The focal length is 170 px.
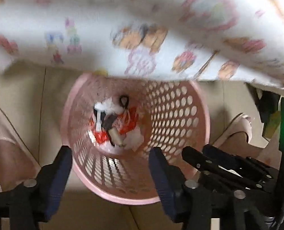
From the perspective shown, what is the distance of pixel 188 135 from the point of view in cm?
33.0

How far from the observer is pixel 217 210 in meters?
0.072

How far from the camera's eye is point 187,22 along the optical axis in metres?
0.080

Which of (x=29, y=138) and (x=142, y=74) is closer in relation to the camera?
(x=142, y=74)

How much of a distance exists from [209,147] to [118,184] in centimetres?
16.4

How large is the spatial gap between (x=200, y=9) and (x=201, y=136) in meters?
0.261

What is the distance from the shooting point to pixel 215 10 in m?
0.066

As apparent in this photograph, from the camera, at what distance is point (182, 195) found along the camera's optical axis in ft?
0.258

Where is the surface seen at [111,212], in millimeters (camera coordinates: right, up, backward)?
(-74, -280, -434)

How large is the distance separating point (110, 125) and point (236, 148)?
387 mm

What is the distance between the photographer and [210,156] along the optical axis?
0.704 ft

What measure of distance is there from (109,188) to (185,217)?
0.206 metres

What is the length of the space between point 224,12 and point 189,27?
2.4 centimetres

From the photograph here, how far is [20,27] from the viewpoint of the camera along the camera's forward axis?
0.067 m

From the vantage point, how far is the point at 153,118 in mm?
448

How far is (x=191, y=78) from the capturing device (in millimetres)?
163

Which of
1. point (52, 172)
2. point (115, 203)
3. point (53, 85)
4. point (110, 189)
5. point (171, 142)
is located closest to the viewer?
point (52, 172)

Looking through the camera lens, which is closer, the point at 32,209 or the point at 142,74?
the point at 32,209

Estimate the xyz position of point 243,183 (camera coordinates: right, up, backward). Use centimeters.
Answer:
(9.4, -6.1, -12.9)

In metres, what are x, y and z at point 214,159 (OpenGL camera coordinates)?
(0.096, -0.058, -0.209)

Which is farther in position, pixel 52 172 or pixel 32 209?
pixel 52 172

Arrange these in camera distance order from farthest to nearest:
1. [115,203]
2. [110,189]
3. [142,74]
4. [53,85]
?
[115,203] → [53,85] → [110,189] → [142,74]

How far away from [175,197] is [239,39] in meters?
0.095
